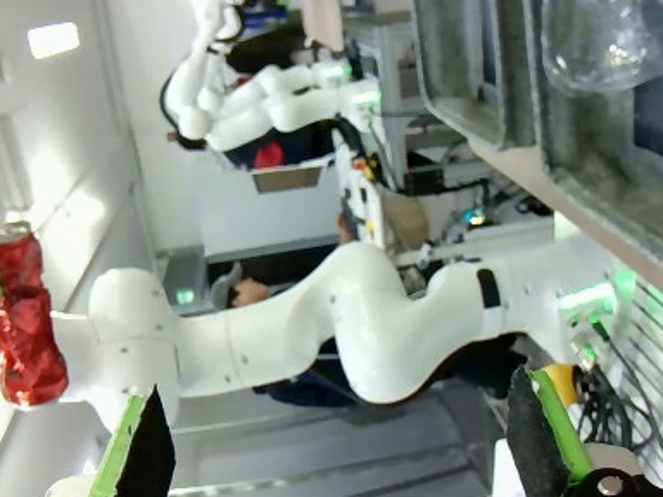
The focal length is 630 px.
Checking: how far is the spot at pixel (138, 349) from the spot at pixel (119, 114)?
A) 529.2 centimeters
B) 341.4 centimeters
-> A
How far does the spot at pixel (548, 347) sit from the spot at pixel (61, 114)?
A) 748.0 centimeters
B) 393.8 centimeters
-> B
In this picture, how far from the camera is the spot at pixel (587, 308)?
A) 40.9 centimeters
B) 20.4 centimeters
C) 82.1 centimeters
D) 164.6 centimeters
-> C
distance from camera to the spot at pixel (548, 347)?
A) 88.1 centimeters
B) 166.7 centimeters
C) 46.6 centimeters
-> A
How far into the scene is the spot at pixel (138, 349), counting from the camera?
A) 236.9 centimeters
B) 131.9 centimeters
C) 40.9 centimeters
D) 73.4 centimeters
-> D
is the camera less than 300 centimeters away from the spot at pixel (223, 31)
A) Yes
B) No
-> A
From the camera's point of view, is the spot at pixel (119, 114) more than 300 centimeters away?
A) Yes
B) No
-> A
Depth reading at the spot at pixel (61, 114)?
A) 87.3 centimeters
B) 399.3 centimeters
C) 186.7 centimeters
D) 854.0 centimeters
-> B
